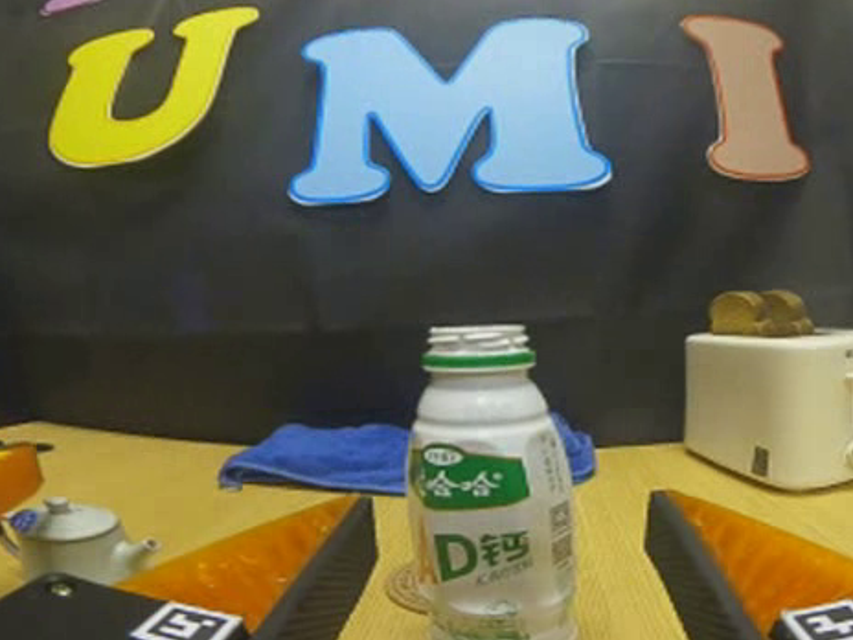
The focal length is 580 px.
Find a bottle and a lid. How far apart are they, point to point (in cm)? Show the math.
Bottle: at (486, 447), depth ≈ 20.0 cm
Lid: at (486, 346), depth ≈ 21.8 cm
Gap in the image plane ≈ 3.9 cm
Depth gap = 21.8 - 20.0 = 1.8 cm
Total distance = sqrt(gap in the image plane^2 + depth gap^2) = sqrt(3.9^2 + 1.8^2) = 4.3 cm
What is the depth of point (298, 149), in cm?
68.0
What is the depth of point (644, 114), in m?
0.71
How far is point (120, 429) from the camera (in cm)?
64.4
